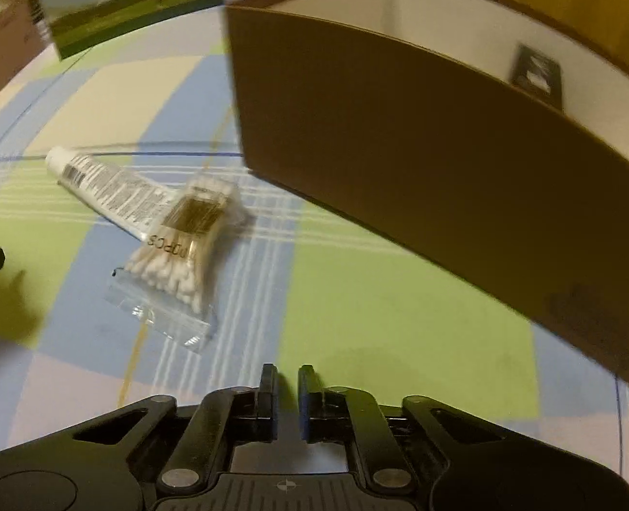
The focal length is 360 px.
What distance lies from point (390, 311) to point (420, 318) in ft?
0.055

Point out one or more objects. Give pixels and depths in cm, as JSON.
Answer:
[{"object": "swab bag", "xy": [177, 254], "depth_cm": 17.5}]

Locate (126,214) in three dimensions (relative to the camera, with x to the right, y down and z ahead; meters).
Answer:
(-0.120, -0.028, 0.210)

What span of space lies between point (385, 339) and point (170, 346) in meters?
0.109

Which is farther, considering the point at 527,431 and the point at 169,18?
the point at 169,18

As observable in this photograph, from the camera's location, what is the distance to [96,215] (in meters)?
0.218

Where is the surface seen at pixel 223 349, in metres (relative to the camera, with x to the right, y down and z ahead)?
(-0.044, 0.046, 0.169)

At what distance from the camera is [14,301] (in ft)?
0.575

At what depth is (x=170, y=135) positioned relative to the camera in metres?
0.266

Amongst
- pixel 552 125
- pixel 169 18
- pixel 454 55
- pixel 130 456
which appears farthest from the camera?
pixel 169 18

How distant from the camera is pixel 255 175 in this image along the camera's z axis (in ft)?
0.790

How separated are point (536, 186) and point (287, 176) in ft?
0.473

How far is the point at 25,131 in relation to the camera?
283mm

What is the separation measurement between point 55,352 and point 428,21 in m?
0.412

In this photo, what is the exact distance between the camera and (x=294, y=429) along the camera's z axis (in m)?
0.148

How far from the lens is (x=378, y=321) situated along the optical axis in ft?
0.599

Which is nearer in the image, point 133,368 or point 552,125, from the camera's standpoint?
point 552,125

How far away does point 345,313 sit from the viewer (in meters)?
0.184
